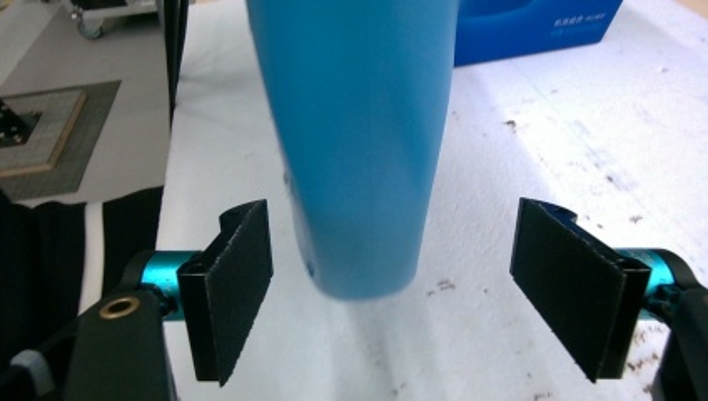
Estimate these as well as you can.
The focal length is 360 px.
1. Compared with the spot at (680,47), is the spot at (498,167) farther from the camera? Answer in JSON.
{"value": false}
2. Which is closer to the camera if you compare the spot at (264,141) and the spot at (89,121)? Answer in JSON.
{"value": "spot at (264,141)"}
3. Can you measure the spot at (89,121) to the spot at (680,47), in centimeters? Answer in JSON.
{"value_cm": 157.8}
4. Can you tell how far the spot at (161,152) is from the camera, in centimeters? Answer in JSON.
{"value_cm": 117.3}
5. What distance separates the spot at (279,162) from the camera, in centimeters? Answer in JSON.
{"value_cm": 26.3}
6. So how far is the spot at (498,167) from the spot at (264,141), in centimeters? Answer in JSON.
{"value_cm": 17.2}
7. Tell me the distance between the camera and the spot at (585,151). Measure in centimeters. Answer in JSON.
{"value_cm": 25.2}
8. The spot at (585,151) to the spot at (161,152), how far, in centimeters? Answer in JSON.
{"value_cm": 121.7}
